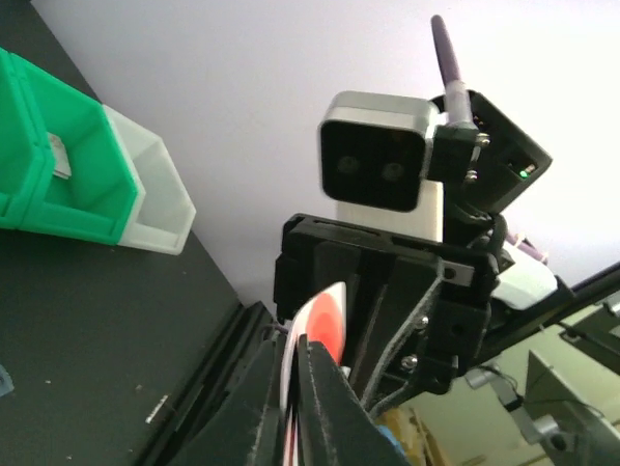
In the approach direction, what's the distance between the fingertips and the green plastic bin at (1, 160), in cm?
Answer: 27.3
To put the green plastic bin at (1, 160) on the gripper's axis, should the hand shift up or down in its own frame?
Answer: down
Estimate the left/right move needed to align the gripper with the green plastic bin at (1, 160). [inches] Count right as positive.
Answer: -10.4
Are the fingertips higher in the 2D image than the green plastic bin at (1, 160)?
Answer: no
